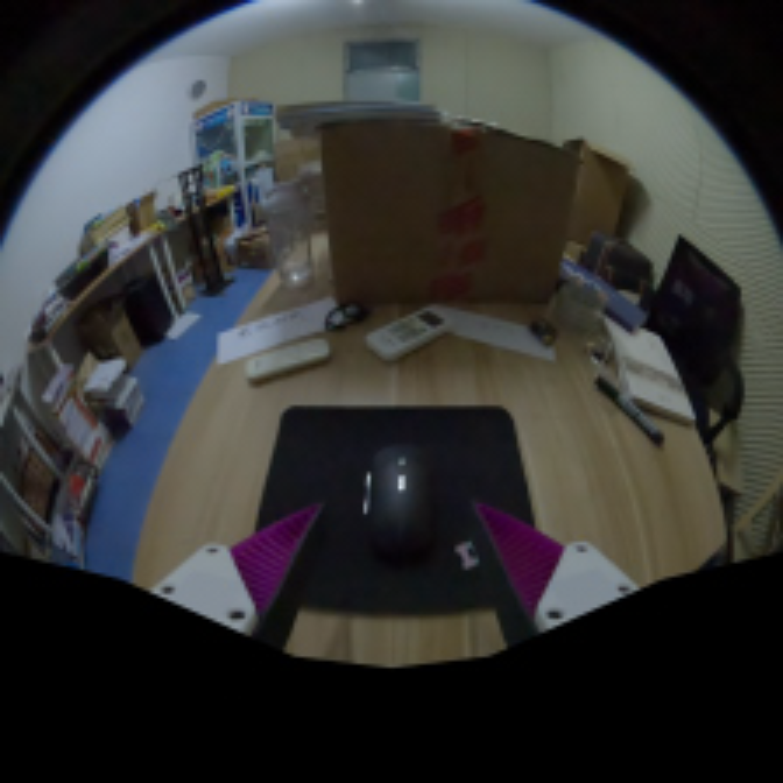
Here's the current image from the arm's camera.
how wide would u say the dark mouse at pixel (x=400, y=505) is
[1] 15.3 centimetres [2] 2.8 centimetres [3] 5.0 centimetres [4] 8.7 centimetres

3

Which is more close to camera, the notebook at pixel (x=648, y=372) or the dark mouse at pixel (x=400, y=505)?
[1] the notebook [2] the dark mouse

2

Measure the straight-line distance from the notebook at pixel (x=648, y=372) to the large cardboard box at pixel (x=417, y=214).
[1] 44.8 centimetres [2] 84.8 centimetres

1

